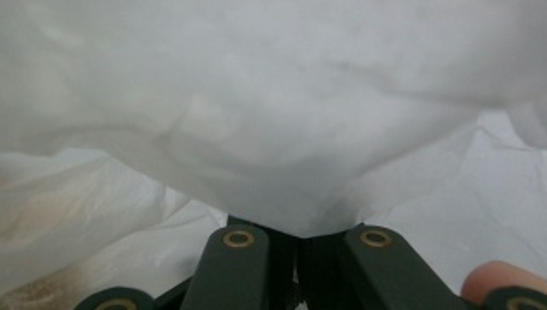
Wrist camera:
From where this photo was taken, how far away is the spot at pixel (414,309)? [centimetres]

5.7 centimetres

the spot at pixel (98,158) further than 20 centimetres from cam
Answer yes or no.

no

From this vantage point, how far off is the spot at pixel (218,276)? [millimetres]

61 millimetres

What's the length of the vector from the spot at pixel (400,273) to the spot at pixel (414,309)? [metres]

0.009 metres

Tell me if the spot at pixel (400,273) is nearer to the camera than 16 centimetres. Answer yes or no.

yes

